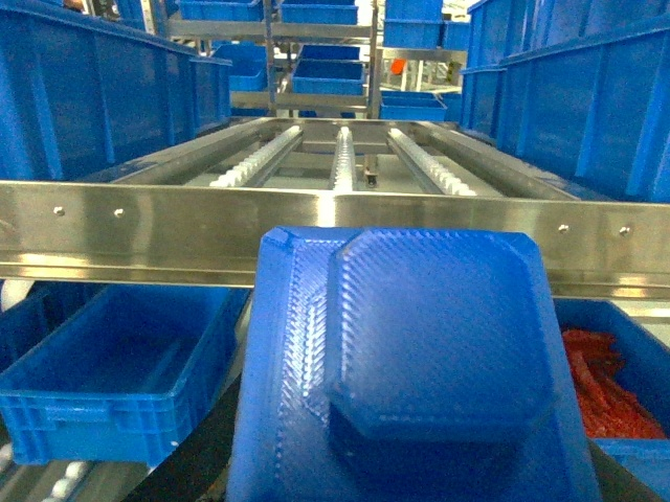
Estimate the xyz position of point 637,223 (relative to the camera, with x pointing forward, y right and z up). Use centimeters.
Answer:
(38.1, 26.4, 3.5)

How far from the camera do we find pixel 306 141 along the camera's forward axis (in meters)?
1.270

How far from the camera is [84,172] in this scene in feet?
1.516

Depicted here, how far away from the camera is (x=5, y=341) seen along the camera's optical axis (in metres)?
0.915

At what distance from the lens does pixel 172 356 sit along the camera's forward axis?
3.396 ft

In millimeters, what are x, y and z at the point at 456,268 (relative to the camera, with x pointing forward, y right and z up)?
(67, 18, -1)

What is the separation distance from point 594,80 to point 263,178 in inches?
18.25

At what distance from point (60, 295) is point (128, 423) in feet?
1.889

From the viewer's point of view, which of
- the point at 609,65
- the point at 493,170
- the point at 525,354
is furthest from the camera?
the point at 493,170

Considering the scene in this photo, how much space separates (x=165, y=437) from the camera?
71.3 centimetres

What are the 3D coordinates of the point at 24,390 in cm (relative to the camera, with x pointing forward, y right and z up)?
(75.8, -57.7, -23.2)

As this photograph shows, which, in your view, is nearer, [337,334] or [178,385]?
[337,334]

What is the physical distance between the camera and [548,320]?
2.48 inches

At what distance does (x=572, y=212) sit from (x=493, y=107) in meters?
0.653

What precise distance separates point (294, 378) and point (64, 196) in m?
0.392

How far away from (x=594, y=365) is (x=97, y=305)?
1.144 meters

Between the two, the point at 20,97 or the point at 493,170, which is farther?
the point at 493,170

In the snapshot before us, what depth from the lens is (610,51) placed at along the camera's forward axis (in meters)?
0.444

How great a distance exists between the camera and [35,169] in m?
0.400

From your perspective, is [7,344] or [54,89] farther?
[7,344]

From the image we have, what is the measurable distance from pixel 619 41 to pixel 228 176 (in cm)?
45.9

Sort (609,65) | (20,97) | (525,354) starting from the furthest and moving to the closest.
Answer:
(609,65) > (20,97) > (525,354)

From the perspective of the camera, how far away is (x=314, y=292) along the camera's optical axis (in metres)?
0.069
